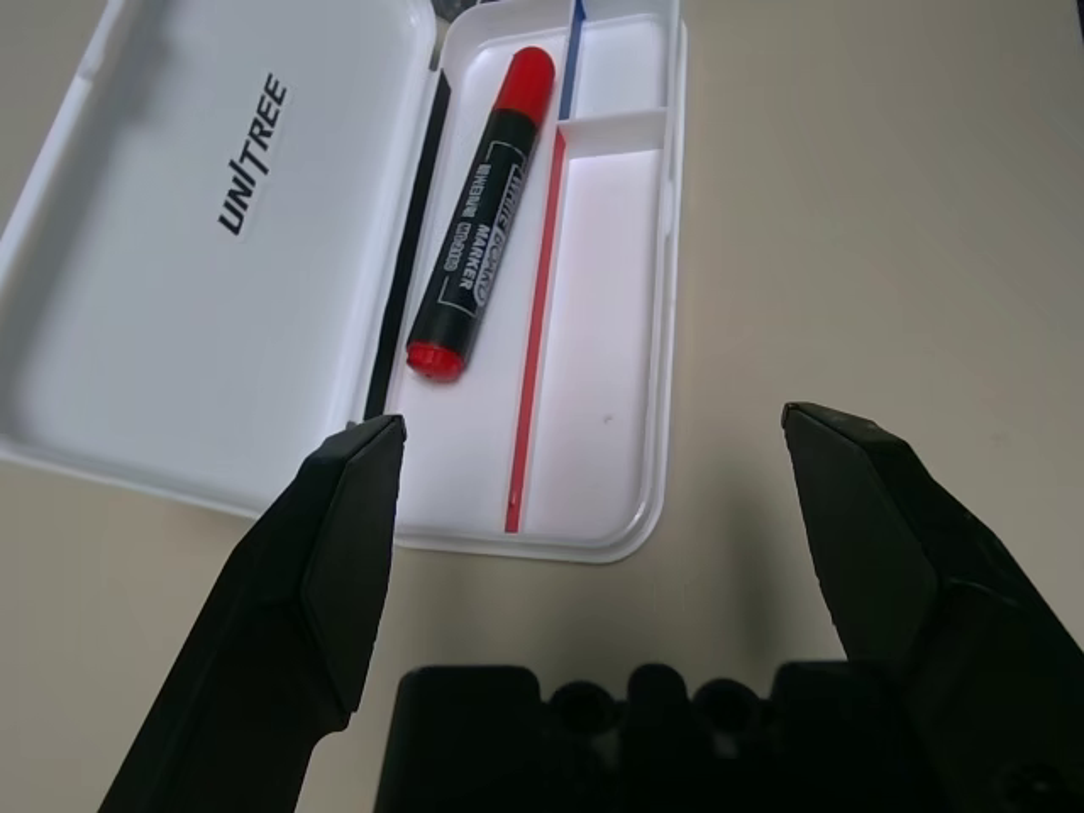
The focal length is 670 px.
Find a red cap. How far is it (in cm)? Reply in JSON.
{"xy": [529, 80], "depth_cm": 22.8}
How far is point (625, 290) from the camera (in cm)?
19.9
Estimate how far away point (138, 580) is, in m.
0.205
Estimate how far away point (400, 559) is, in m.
0.187
